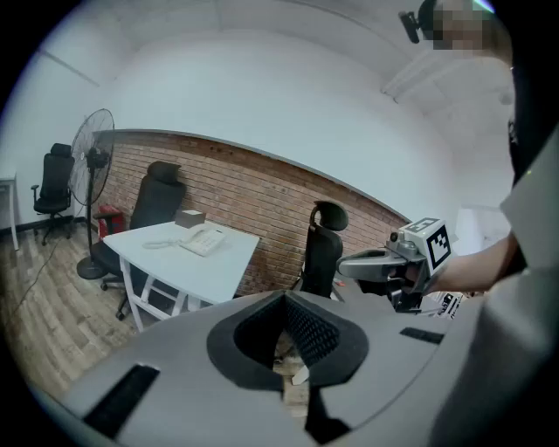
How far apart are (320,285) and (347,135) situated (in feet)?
4.035

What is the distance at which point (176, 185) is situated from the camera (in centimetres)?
94.1

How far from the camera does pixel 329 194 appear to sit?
45.96 inches

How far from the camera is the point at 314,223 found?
0.809 m

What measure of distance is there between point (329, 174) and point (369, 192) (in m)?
0.440

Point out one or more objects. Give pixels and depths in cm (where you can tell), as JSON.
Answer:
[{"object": "floor fan", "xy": [92, 157]}, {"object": "telephone", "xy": [202, 239], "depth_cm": 58.7}]

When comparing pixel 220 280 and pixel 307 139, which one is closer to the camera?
pixel 220 280

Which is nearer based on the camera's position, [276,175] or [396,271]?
[396,271]

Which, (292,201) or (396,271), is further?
(292,201)

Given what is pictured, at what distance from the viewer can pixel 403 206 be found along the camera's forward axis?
1.142 m

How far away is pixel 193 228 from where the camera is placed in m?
0.594

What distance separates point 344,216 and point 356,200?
28.49 inches

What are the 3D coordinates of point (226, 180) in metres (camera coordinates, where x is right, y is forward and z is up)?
(-0.481, 1.070, 0.396)

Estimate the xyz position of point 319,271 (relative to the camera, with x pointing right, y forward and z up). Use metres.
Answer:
(0.224, 0.749, -0.273)

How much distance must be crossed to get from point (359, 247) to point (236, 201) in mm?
1323

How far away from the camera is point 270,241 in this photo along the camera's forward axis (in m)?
1.185

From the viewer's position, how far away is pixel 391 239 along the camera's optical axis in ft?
0.689

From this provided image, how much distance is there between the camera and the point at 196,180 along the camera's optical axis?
1.042 m
